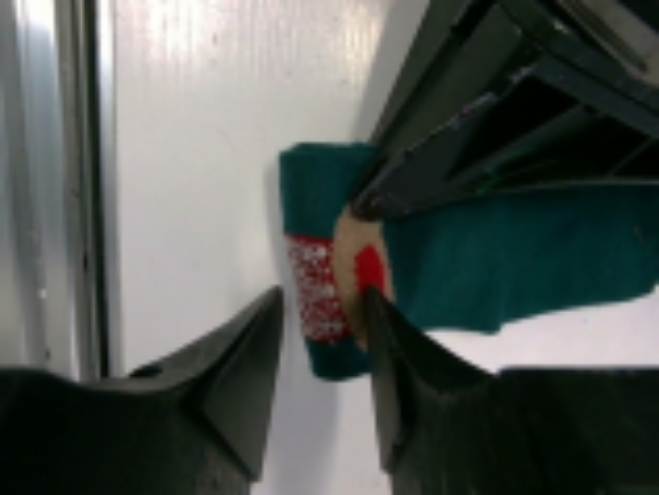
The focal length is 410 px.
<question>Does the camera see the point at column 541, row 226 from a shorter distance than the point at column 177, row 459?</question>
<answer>no</answer>
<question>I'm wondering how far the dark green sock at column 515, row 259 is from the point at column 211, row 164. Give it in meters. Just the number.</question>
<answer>0.135</answer>
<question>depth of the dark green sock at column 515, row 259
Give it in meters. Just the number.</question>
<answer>0.180</answer>
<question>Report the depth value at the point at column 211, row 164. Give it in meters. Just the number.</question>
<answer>0.153</answer>
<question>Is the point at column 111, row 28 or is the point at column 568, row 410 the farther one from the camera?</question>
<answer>point at column 111, row 28</answer>
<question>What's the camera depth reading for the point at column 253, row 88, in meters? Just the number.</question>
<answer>0.149</answer>
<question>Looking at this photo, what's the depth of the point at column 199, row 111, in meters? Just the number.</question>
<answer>0.148</answer>
